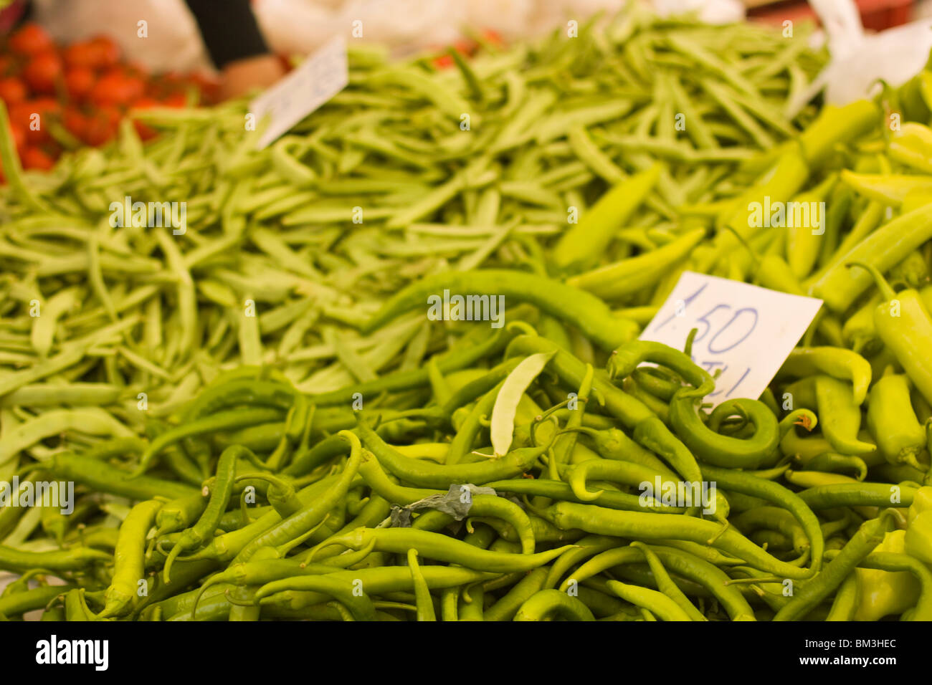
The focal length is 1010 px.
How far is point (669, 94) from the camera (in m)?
1.039
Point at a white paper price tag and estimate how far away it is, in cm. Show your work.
Location: (733, 329)
Opposite edges: (655, 316), (797, 342)
Span in pixels = sqrt((797 - 655)^2 + (342 - 316)^2) = 144 px
Real span ≈ 10.5 cm
Distance from the camera = focal length * real span / span in pixels = 1010 * 10.5 / 144 = 73.6 cm
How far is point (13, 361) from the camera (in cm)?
85.6
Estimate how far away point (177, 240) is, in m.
0.960
